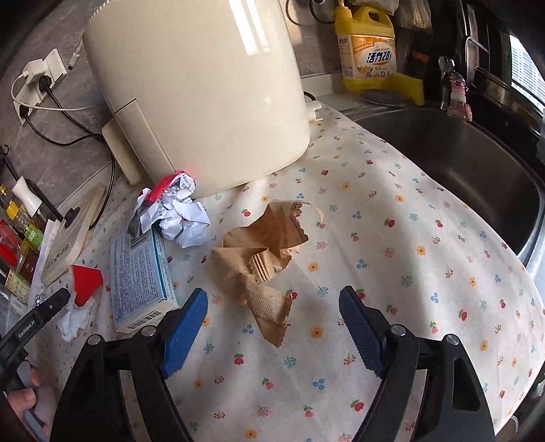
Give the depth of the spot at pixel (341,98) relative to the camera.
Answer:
Approx. 34.7 cm
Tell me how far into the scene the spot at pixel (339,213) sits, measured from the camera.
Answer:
Approx. 16.7 cm
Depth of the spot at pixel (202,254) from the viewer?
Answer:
Approx. 17.4 cm
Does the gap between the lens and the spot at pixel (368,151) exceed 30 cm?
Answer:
No
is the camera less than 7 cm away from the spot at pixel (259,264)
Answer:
No
